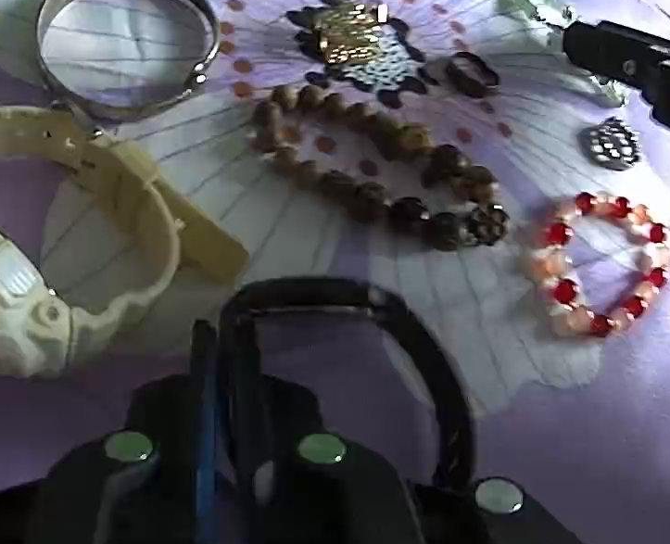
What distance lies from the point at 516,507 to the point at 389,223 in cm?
10.1

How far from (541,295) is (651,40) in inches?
4.26

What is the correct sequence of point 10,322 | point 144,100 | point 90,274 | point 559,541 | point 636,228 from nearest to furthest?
point 559,541, point 10,322, point 90,274, point 144,100, point 636,228

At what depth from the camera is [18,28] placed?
0.148 meters

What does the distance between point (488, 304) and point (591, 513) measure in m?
0.075

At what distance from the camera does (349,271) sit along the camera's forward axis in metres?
0.155

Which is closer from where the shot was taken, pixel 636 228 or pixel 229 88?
pixel 229 88

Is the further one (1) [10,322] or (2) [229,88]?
(2) [229,88]

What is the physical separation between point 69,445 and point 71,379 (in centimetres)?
1.6

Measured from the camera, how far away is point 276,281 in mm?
136

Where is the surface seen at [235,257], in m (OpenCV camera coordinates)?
(-0.023, -0.003, 0.131)

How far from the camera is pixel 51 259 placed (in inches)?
5.14

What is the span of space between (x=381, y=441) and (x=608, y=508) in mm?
83

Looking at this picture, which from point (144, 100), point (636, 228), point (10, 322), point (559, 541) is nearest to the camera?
point (559, 541)

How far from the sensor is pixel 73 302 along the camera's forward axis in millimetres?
129

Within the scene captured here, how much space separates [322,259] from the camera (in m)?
0.154

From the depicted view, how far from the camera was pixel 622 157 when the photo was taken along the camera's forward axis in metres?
0.205

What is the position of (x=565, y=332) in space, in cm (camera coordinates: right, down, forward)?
(7.4, 2.1, 17.0)

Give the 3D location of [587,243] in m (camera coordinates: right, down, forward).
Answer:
(0.088, -0.007, 0.185)

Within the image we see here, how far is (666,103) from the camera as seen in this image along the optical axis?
13.8 centimetres

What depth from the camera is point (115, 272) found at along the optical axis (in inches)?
5.29

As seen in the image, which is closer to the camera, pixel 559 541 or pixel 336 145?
pixel 559 541

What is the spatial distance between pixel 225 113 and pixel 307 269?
52mm
